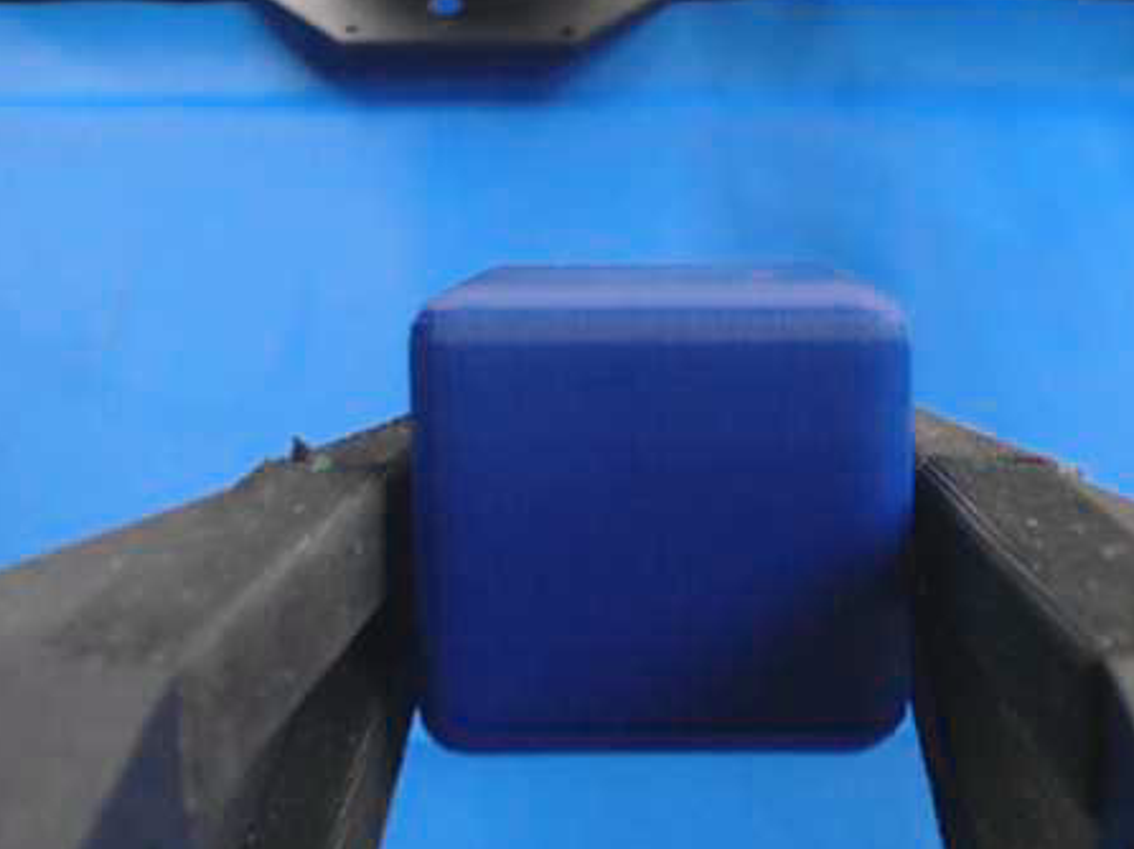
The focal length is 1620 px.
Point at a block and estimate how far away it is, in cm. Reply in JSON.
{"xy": [659, 507], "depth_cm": 13.4}
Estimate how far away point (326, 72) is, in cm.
61.4
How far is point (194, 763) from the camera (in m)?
0.10
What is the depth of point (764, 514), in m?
0.13
